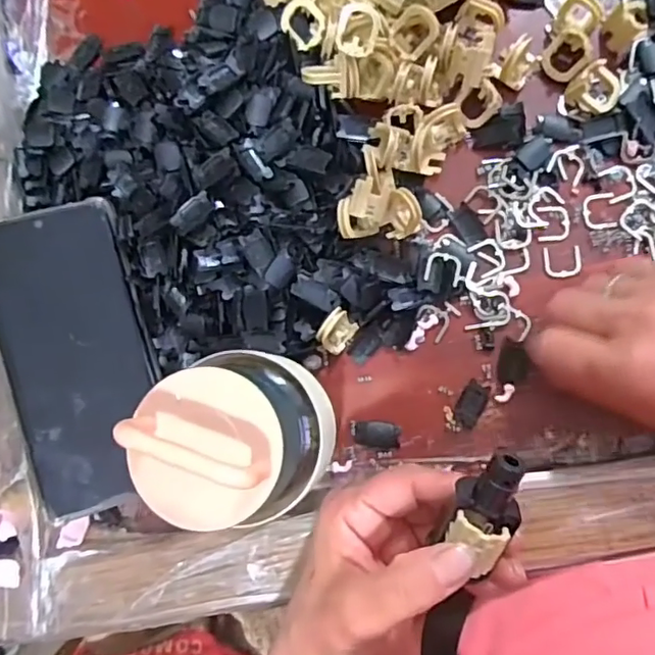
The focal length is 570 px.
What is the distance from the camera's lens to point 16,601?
31.5 centimetres

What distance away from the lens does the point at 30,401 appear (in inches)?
11.84

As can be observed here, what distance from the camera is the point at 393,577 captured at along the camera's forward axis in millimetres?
207

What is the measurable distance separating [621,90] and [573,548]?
0.24m

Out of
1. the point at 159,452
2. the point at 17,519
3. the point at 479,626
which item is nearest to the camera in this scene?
the point at 159,452

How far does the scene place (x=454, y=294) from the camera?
0.31m

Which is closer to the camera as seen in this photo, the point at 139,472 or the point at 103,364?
the point at 139,472

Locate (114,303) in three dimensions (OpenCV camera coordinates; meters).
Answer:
(-0.118, -0.013, 0.317)

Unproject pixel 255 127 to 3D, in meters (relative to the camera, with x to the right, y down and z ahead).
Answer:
(-0.038, -0.107, 0.306)

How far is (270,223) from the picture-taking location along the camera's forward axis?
0.977ft

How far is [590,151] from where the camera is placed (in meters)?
0.30

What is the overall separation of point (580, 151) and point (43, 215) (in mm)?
293

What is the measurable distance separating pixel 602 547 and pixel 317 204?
22.4cm

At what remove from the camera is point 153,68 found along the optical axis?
0.32m

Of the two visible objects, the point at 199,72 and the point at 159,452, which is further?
the point at 199,72

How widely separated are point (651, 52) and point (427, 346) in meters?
0.20

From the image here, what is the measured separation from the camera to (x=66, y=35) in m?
0.36

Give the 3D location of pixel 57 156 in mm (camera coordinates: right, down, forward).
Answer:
(-154, -98, 328)

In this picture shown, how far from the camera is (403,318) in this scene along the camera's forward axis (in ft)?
1.01

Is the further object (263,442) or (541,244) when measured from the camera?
(541,244)

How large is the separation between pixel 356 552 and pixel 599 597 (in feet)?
0.39

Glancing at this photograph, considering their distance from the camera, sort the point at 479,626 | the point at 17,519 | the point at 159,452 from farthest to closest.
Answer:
the point at 17,519, the point at 479,626, the point at 159,452

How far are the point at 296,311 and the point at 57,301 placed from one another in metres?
0.13
